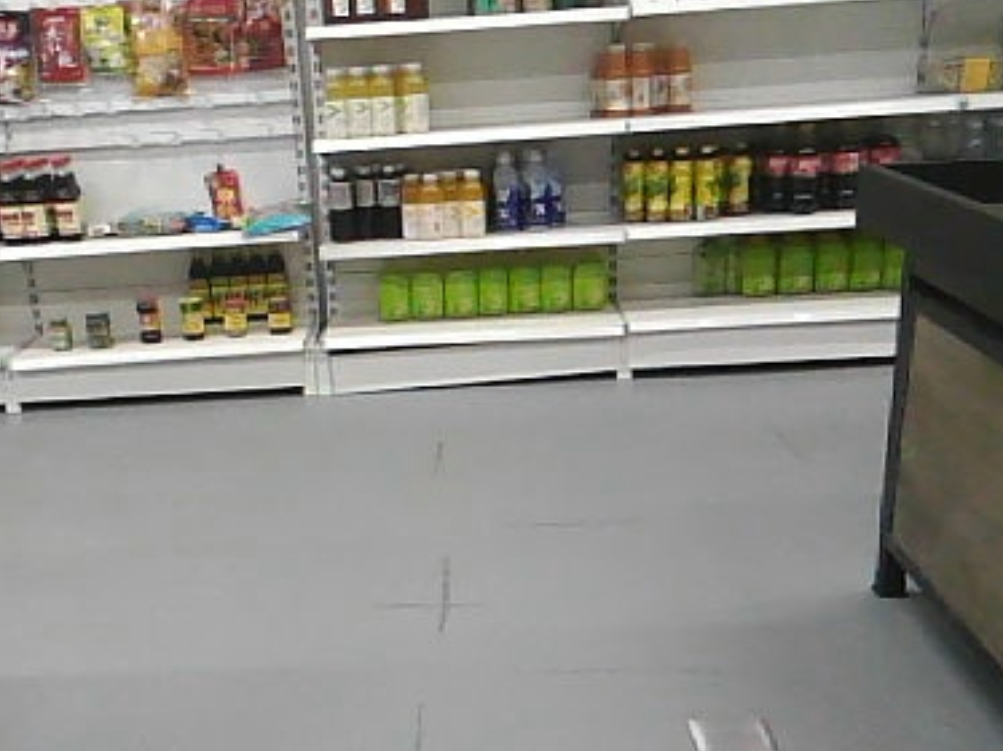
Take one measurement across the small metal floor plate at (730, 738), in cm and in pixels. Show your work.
Real size ≈ 11.7 cm
Opposite edges: (693, 738), (773, 738)
Size in the image = 773 - 693 = 80 px
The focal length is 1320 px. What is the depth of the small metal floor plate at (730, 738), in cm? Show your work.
Distance = focal length · real size / size in the image = 1320 · 11.7 / 80 = 193.0 cm
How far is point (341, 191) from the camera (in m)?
3.923
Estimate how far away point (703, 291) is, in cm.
409.2
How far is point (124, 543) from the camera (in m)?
2.931
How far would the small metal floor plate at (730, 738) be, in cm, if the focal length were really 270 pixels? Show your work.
Distance = focal length · real size / size in the image = 270 · 11.7 / 80 = 39.5 cm
